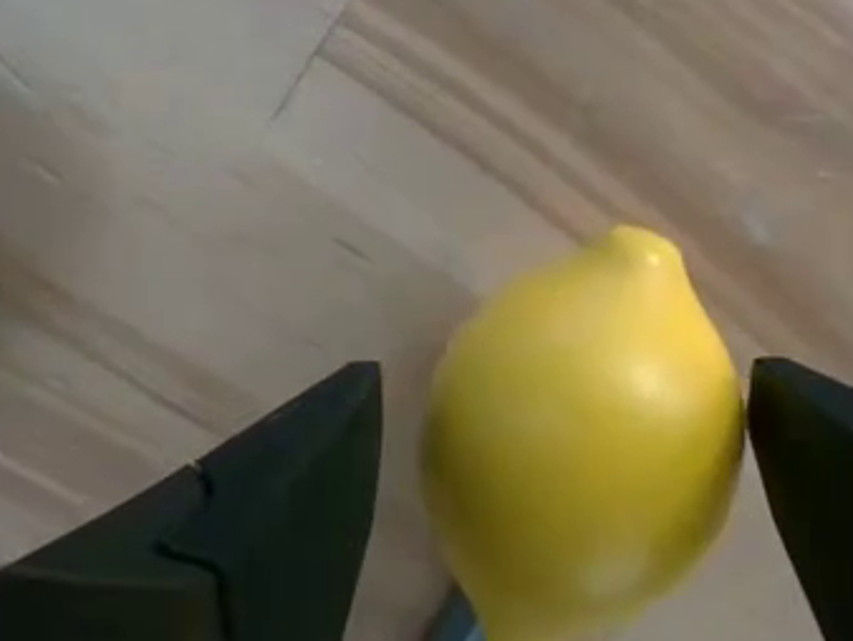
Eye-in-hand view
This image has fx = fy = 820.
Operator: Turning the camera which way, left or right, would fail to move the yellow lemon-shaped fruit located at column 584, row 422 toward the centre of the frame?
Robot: Left.
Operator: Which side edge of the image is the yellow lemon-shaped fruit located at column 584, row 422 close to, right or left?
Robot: Right.
